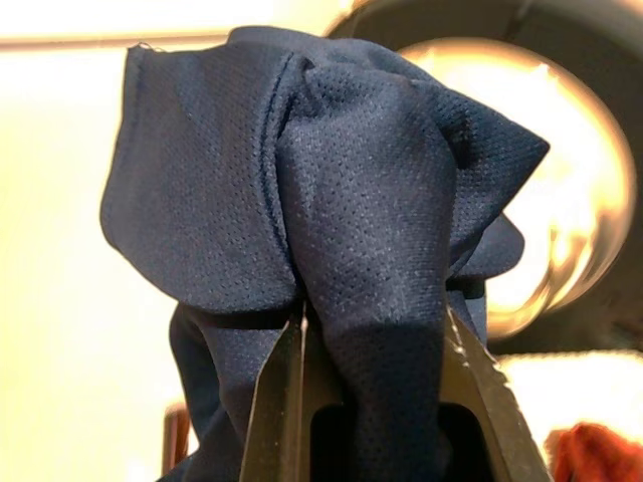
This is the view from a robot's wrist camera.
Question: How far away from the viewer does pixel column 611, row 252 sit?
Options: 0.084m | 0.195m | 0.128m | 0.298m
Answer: 0.298m

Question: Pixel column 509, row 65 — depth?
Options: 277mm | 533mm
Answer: 277mm

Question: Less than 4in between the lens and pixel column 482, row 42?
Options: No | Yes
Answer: No

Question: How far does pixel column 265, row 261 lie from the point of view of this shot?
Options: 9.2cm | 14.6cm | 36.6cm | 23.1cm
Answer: 9.2cm

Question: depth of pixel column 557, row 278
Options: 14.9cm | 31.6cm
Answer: 31.6cm

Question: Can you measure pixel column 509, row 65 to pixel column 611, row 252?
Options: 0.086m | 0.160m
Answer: 0.160m

